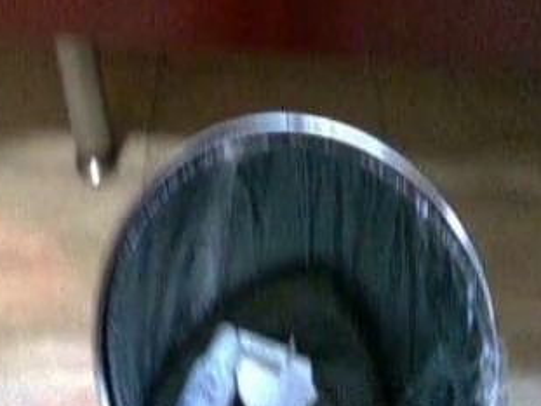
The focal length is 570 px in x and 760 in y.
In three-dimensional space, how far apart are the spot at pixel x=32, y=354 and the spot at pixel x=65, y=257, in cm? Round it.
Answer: Roughly 10 cm
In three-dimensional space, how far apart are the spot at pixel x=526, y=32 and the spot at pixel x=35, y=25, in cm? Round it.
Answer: Roughly 44 cm
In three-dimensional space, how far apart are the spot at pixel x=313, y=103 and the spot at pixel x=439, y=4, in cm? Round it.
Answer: Roughly 29 cm
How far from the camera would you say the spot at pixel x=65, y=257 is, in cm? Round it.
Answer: Roughly 65 cm
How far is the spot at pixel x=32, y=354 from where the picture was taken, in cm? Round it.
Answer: Roughly 59 cm
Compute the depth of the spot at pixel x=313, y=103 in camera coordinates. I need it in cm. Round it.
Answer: Roughly 80 cm
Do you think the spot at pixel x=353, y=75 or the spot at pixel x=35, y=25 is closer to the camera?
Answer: The spot at pixel x=35, y=25
